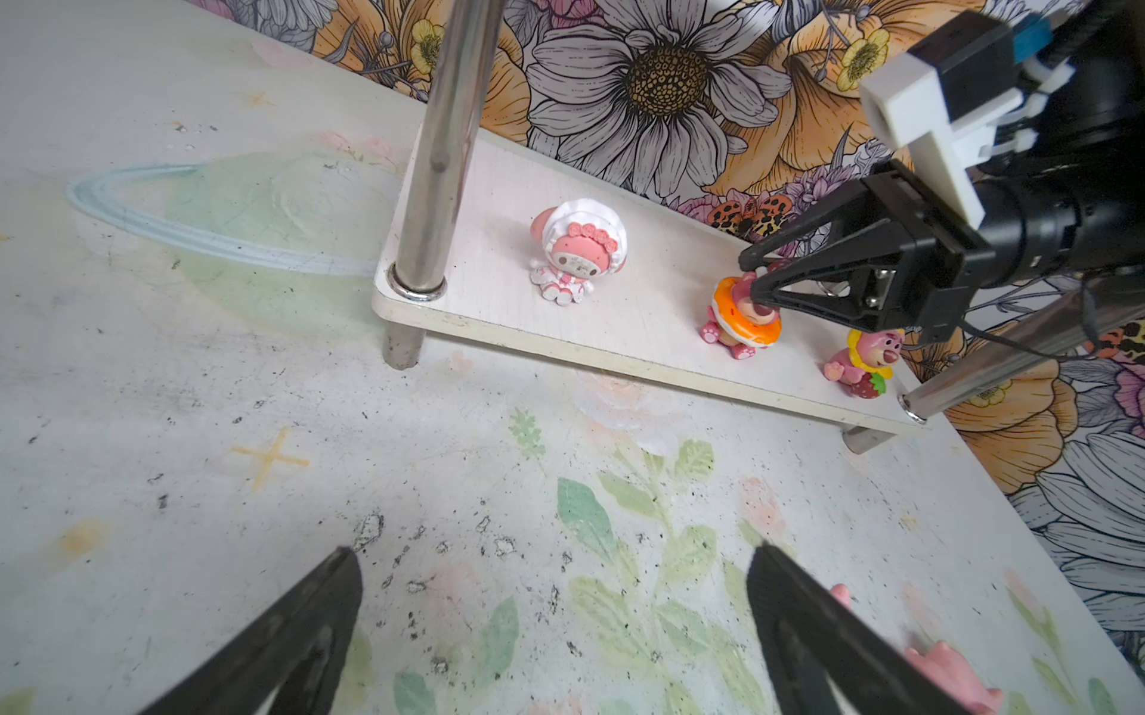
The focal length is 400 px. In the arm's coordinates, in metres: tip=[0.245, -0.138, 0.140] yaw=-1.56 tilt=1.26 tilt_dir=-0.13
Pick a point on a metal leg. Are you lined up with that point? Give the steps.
Metal leg: at (1003, 363)
Spot straight below the gripper: (433, 663)
Gap right in the picture ≈ 0.391 m
Gap up in the picture ≈ 0.183 m
Picture right, in the arm's axes = (cos(yaw), sin(yaw)) = (cos(-1.56), sin(-1.56)) = (0.011, -1.000)
Picture up, in the arm's axes = (-sin(yaw), cos(yaw)) = (1.000, 0.011)
Move = gap right × picture right + gap up × picture up = 0.391 × (0.011, -1.000) + 0.183 × (1.000, 0.011) = (0.187, -0.389) m
Target = tip + move = (0.245, -0.138) + (0.187, -0.389) = (0.432, -0.527) m
Length of the move = √(0.187² + (-0.389)²) = 0.432 m
Lined up (within 0.02 m)? 0.432 ≥ 0.02, so no
